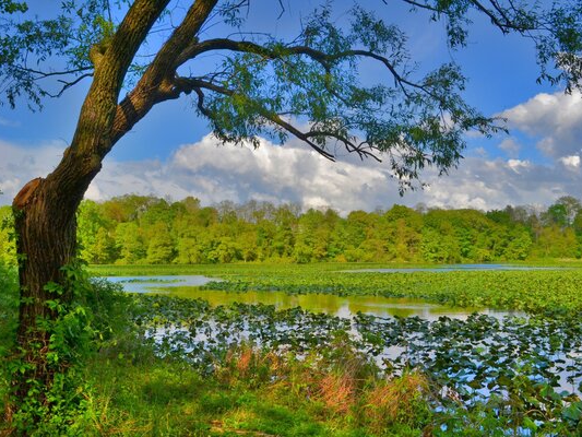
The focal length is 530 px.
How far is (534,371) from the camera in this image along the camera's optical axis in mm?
7163

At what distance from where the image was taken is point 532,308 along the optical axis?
1475 centimetres

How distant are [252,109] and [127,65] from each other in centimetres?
194

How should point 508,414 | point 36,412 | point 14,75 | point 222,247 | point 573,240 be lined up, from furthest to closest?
point 573,240 > point 222,247 > point 14,75 > point 508,414 > point 36,412

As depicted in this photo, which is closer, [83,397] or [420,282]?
[83,397]

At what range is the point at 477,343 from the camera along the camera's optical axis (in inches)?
371

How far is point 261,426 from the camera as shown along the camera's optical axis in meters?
5.07

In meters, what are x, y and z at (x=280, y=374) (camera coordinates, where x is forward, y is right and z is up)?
(6.90, -0.14, -2.01)

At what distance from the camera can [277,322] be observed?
1230 centimetres

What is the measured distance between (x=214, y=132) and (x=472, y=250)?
62.9m

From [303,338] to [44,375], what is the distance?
18.4 ft

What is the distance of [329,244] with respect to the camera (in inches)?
2411

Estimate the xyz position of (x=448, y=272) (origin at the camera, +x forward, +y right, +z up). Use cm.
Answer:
(3354, 995, -342)

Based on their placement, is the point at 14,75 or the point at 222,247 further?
the point at 222,247

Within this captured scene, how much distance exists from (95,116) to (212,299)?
14571 millimetres

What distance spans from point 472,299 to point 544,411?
38.9ft

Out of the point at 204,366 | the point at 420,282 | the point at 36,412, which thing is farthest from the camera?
the point at 420,282

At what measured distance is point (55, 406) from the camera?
4.56m

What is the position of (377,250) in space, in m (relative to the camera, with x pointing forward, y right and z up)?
(62.14, 10.08, -3.76)

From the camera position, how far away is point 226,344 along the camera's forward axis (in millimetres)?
8976

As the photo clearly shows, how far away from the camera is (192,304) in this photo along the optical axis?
15963 millimetres

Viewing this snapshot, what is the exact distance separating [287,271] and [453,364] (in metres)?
28.9
